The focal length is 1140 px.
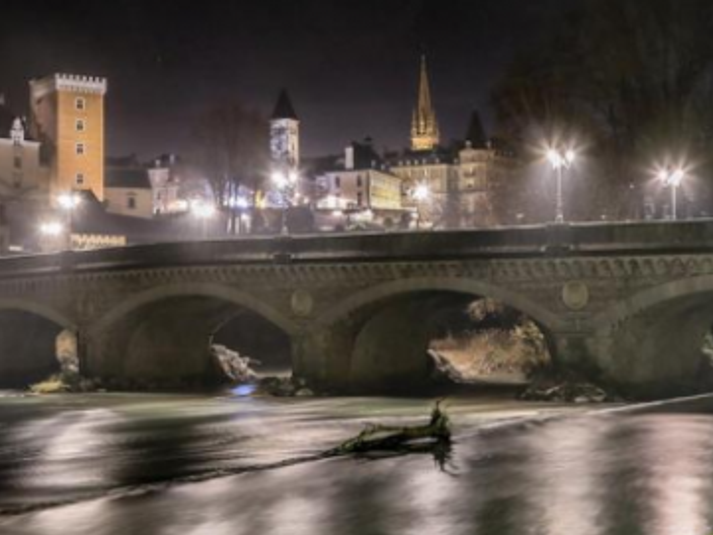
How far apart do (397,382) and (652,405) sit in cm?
1358

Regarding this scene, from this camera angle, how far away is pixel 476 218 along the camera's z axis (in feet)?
251

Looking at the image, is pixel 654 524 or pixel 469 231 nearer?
pixel 654 524

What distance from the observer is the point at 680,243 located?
32.3m

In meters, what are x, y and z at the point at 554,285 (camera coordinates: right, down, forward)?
(6.16, 0.55, 35.06)

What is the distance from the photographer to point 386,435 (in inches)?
1000

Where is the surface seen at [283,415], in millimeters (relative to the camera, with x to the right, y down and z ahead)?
(-2149, 4423, 34167)

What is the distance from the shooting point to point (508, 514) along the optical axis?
55.3 ft

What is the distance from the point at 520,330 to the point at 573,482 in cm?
2733

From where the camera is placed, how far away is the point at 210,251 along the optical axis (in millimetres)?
43632

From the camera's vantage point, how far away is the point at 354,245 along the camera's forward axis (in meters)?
39.3

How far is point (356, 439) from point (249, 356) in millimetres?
36802

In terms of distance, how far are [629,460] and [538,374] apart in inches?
586

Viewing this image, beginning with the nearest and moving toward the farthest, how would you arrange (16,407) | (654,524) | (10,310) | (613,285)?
(654,524)
(613,285)
(16,407)
(10,310)

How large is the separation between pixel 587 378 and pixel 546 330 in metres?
2.25

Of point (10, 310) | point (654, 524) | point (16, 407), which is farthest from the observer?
point (10, 310)

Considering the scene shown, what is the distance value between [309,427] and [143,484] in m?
9.04

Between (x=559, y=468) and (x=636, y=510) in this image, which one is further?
(x=559, y=468)

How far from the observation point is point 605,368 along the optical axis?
33895 mm

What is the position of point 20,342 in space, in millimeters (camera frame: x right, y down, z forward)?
(-16861, 3821, 59205)

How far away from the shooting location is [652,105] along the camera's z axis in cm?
4464

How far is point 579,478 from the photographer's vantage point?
790 inches

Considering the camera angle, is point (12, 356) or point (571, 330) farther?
point (12, 356)
